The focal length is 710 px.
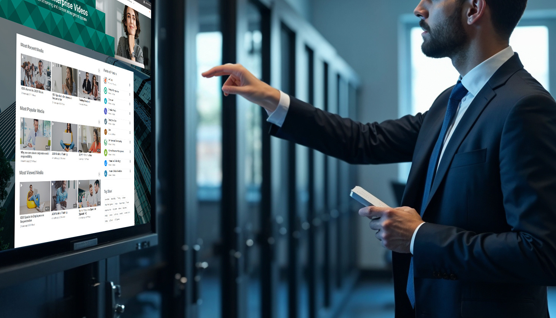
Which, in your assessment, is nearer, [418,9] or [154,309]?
[418,9]

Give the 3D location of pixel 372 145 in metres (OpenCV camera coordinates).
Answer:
(0.27, -0.04, 2.05)

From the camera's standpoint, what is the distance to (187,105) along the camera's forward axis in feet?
7.63

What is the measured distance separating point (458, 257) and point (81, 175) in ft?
2.63

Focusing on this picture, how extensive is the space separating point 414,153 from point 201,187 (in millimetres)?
1120

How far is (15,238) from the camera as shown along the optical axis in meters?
1.23

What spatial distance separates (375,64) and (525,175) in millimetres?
6684

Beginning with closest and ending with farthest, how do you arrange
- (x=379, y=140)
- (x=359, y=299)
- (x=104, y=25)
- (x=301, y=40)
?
(x=104, y=25) < (x=379, y=140) < (x=301, y=40) < (x=359, y=299)

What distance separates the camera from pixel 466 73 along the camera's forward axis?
1.75 metres

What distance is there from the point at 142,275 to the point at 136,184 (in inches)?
19.3

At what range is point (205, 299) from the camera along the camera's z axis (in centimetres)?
266

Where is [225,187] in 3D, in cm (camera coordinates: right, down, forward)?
(-22, 12, 291)

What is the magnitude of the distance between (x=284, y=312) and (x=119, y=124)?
112 inches

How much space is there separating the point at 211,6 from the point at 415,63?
5868 mm

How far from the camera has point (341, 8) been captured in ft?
26.4

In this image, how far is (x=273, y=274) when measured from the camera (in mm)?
3780

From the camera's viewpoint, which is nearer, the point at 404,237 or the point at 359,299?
the point at 404,237

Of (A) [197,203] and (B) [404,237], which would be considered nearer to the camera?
(B) [404,237]

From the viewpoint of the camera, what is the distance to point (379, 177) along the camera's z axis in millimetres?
7879

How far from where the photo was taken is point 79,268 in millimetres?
1632

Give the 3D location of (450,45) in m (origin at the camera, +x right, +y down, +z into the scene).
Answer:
(0.43, -0.28, 1.75)

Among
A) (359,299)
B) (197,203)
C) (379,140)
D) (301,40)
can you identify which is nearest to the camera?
(379,140)

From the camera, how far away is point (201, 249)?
270cm
